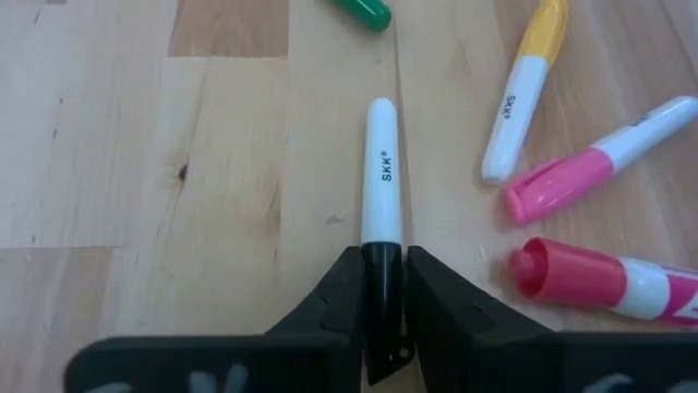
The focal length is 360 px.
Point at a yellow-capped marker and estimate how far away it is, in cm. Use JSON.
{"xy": [541, 43], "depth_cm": 11.8}
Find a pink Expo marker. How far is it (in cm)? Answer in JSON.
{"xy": [565, 274], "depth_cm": 9.0}
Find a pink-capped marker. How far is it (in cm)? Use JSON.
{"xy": [561, 181], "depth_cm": 10.4}
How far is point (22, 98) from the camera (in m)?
0.111
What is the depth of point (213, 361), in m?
0.036
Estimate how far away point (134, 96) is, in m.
0.114
